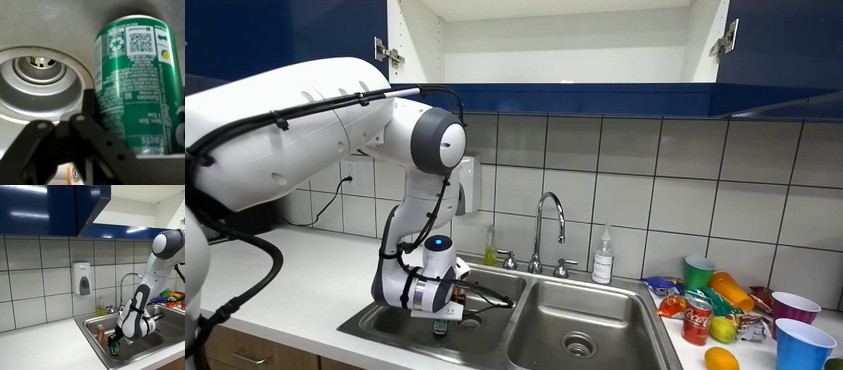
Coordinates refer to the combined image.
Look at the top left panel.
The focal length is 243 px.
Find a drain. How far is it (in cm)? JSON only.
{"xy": [36, 84], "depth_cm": 28.3}
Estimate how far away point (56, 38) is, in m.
0.194
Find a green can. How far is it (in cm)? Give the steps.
Location: (140, 81)
Endpoints: (96, 94), (181, 80)
Apparent size = sqrt((181 - 96)^2 + (94 - 80)^2) = 86 px
Real size ≈ 5.2 cm
Depth = focal length * real size / apparent size = 243 * 5.2 / 86 = 14.7 cm
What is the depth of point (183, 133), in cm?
13.2
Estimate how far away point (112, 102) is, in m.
0.139
